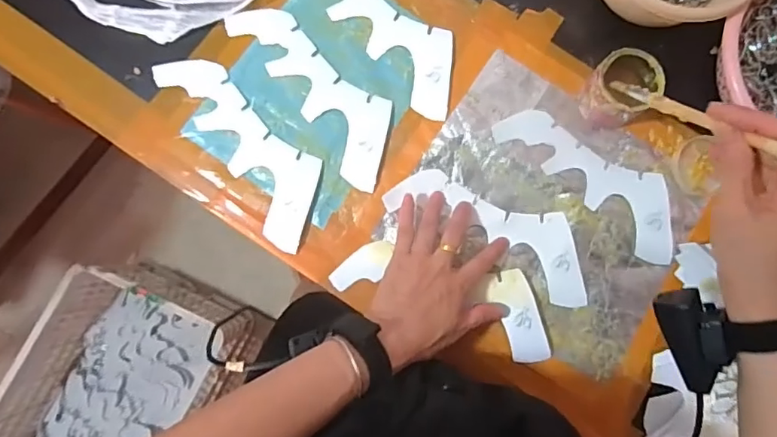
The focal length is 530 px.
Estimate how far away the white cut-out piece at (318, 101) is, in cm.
53.7
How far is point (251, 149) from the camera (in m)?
0.522
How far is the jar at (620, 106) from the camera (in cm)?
53.7
